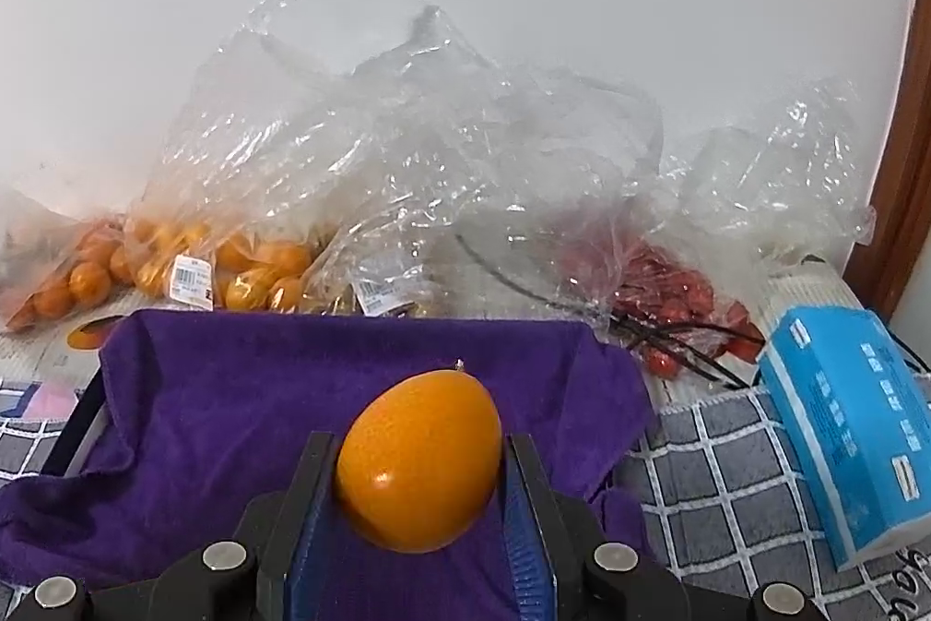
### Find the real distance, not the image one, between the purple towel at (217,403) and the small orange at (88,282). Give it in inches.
7.8in

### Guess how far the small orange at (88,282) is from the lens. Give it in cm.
44.2cm

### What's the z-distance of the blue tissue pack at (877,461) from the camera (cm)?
21.2cm

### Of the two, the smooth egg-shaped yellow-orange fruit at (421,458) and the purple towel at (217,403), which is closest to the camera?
the smooth egg-shaped yellow-orange fruit

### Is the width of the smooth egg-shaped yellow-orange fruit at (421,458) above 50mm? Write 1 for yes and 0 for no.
0

